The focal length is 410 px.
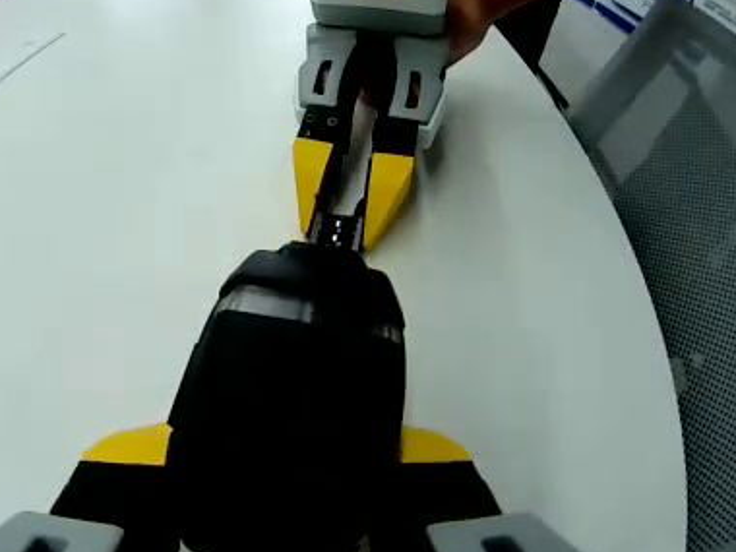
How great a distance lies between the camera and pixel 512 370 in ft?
0.574

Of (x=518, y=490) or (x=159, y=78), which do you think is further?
(x=159, y=78)

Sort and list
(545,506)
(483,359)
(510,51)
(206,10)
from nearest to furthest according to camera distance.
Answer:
(545,506) → (483,359) → (206,10) → (510,51)

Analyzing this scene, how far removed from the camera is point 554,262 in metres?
0.223

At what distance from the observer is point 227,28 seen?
35.7 centimetres

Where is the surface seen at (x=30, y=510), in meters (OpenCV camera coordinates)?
(-0.116, 0.092, 0.092)

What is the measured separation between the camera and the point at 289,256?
8.8cm

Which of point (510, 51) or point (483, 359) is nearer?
point (483, 359)

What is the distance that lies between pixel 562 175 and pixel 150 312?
291 mm

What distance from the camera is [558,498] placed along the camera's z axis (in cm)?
14.2

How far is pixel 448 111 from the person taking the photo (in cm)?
30.6

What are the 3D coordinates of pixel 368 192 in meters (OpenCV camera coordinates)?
(0.001, -0.039, 0.193)

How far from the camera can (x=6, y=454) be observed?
0.331ft

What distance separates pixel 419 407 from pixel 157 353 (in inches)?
4.19

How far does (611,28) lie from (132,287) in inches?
91.66

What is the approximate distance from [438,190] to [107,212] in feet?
0.621

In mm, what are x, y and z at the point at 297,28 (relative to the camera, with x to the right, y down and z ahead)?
(-67, -266, 378)

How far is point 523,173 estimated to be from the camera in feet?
0.895

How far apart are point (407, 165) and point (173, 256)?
0.398 ft

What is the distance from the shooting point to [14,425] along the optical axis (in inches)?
4.28

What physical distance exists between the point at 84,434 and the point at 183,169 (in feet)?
0.510

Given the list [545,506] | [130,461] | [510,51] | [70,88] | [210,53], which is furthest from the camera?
[510,51]

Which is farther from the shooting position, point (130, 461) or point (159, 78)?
point (159, 78)
